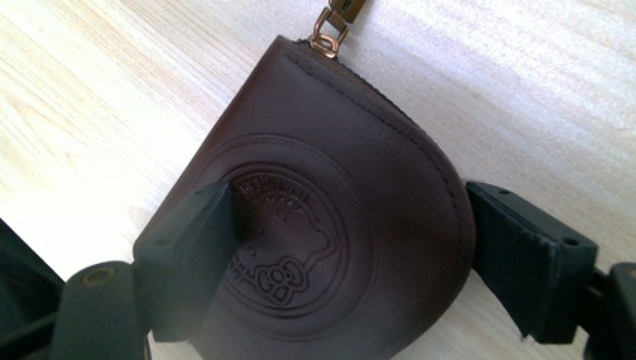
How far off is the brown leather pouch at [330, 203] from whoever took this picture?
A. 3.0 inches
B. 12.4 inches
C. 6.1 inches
A.
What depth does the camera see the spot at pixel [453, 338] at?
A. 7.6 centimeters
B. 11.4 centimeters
B.
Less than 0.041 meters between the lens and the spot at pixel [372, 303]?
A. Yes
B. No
B.
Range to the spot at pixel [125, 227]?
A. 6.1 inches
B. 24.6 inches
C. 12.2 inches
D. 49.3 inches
A.
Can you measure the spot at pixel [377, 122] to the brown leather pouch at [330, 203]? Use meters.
0.022 meters
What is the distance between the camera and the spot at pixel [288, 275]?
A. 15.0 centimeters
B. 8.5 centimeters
B.
